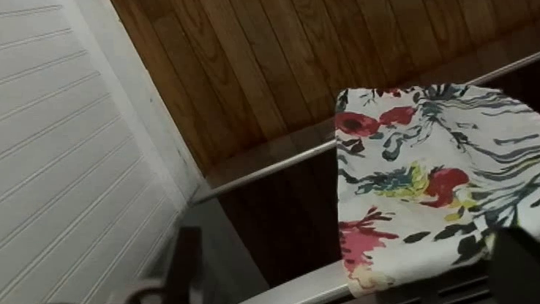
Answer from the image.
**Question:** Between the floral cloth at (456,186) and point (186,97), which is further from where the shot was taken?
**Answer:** point (186,97)

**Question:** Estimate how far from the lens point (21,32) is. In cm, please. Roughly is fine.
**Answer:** 82

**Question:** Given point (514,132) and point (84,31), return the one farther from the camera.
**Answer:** point (84,31)

